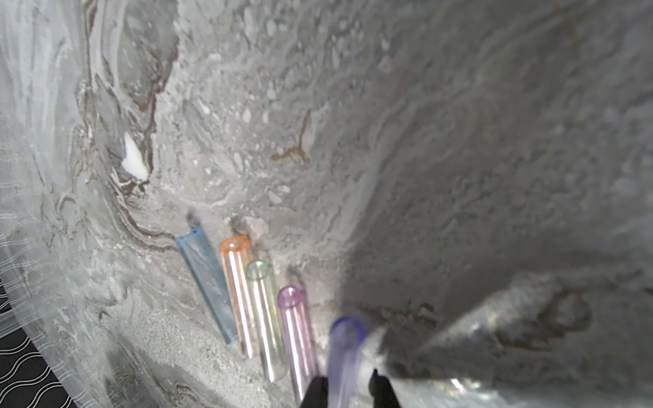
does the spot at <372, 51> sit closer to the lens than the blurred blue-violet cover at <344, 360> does yes
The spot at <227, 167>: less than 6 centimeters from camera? no
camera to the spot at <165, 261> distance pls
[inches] The depth is 6.6 inches.
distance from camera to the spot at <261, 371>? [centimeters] Approximately 14.9 centimeters.
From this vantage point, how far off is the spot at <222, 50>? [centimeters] It's 9.4 centimeters away.
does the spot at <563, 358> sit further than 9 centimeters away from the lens no
